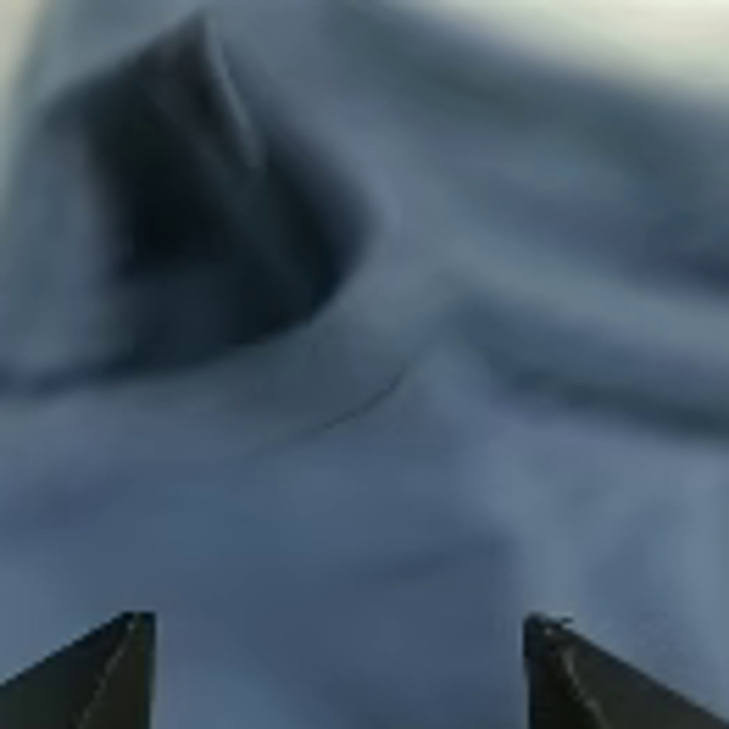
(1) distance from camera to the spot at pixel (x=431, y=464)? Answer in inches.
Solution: 13.1 in.
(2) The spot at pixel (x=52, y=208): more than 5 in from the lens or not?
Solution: Yes.
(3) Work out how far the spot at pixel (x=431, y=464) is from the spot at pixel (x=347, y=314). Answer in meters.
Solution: 0.043 m.
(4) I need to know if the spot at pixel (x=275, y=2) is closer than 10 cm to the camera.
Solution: No.
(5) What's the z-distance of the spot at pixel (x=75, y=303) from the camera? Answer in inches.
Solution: 11.4 in.
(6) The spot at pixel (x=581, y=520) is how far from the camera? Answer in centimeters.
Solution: 35.5 cm.
